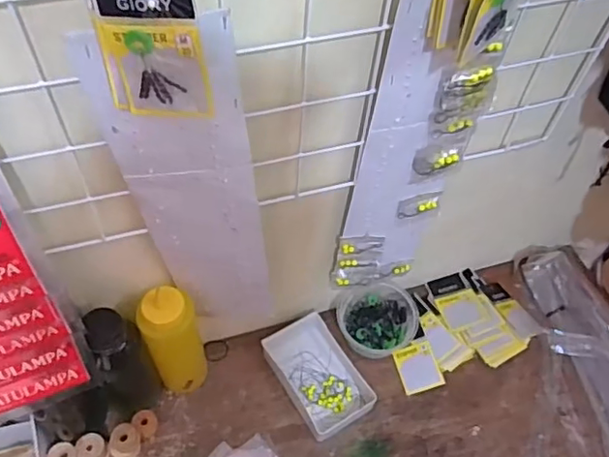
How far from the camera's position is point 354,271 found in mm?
670

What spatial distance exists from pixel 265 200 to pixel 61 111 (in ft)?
0.64

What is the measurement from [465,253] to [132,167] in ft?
1.70

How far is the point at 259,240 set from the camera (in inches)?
21.23

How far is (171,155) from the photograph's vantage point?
1.408 ft

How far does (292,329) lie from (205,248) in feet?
0.83

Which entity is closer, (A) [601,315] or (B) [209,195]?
(B) [209,195]

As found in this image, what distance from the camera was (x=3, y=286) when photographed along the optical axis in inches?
17.34

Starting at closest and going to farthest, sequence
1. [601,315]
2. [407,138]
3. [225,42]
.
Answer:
[225,42], [407,138], [601,315]

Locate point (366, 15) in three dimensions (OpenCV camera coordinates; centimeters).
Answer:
(4.5, -15.3, 41.6)

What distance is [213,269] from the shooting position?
22.58 inches

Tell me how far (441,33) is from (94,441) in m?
0.55

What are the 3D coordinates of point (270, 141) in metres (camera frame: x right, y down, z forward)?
(-0.028, -0.072, 0.483)

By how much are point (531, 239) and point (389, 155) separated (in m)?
0.41

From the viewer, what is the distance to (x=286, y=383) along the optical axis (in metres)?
0.72

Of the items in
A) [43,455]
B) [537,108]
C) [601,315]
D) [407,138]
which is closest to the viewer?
[407,138]

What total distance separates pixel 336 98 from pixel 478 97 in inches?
4.62

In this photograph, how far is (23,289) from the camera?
17.86 inches

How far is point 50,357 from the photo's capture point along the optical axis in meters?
0.52

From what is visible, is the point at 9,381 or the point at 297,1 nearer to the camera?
the point at 297,1

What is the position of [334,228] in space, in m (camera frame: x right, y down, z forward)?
(0.033, -0.001, 0.644)

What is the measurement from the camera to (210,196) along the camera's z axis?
0.47 meters

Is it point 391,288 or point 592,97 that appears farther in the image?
point 391,288
